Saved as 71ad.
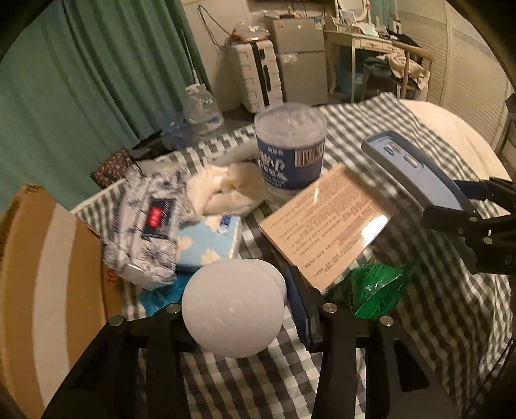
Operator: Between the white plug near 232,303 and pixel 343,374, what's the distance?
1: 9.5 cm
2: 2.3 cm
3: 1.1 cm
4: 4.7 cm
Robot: 4: 4.7 cm
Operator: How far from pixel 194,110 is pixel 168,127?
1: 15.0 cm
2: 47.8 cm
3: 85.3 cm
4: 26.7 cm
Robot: 4: 26.7 cm
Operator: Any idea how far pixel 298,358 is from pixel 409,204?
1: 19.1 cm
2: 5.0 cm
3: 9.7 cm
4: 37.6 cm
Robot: 1: 19.1 cm
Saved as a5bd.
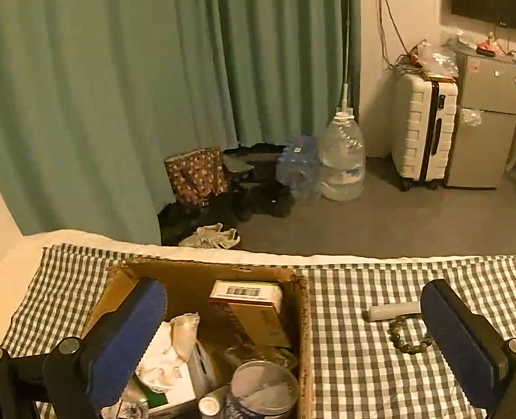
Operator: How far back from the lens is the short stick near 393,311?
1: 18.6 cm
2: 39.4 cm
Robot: 2: 39.4 cm
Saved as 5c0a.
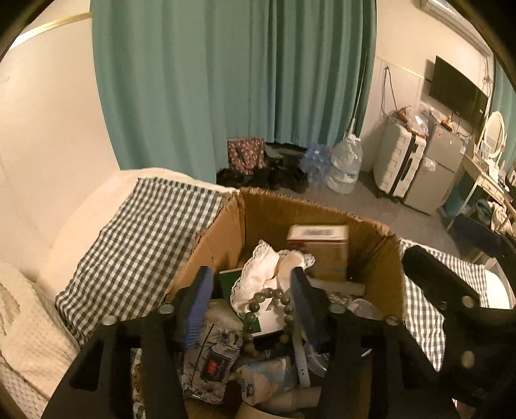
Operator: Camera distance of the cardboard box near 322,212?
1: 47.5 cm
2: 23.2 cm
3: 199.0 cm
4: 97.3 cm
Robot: 2: 23.2 cm
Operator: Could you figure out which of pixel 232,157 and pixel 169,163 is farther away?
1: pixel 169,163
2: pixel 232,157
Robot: 2: pixel 232,157
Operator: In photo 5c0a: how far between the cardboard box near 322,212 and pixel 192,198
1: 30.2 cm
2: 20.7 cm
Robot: 1: 30.2 cm
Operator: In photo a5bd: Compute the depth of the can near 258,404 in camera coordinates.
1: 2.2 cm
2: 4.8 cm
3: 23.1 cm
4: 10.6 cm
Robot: 3: 23.1 cm
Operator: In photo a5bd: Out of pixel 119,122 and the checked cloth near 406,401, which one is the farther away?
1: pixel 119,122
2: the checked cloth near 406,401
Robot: 1: pixel 119,122
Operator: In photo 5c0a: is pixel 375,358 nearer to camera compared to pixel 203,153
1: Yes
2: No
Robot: 1: Yes
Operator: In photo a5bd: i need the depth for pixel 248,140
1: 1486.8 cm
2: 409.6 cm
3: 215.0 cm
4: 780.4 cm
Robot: 3: 215.0 cm
